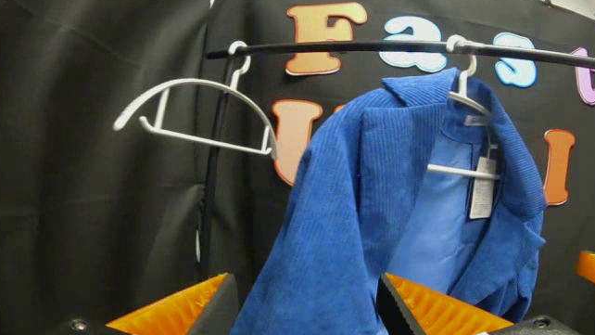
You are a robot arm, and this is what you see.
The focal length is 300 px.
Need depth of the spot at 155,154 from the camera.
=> Seen from the camera, the spot at 155,154 lies at a depth of 785 millimetres.
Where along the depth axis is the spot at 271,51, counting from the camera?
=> By my estimate, the spot at 271,51 is 425 millimetres from the camera.
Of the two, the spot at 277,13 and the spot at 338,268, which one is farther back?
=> Depth comparison of the spot at 277,13 and the spot at 338,268: the farther is the spot at 277,13.
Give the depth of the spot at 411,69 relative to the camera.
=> The distance between the camera and the spot at 411,69 comes out to 857 millimetres.
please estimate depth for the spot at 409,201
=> The distance between the lens and the spot at 409,201 is 263 millimetres.
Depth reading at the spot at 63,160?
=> From where the picture was taken, the spot at 63,160 is about 424 millimetres away.
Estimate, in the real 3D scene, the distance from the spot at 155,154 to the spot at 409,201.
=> The segment joining the spot at 155,154 and the spot at 409,201 has a length of 737 millimetres.
